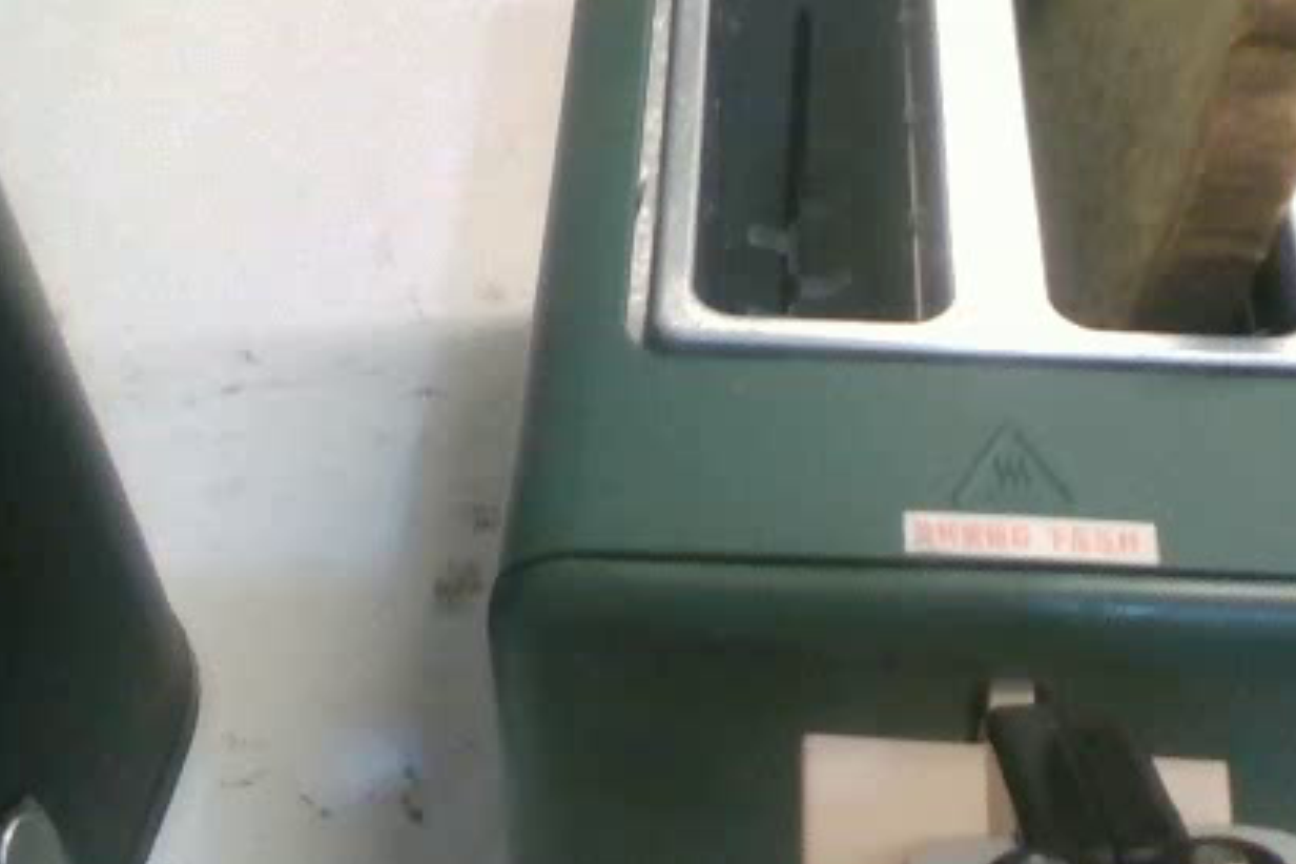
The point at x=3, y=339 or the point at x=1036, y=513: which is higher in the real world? the point at x=1036, y=513
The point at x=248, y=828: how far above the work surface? 0.0 cm
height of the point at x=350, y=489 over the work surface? 0.0 cm
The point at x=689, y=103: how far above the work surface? 15.6 cm
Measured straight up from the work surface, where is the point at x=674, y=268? 15.7 cm
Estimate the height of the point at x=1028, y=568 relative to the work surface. 15.6 cm
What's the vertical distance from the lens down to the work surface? 33.1 cm
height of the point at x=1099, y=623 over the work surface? 15.3 cm
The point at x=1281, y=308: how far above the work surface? 15.1 cm
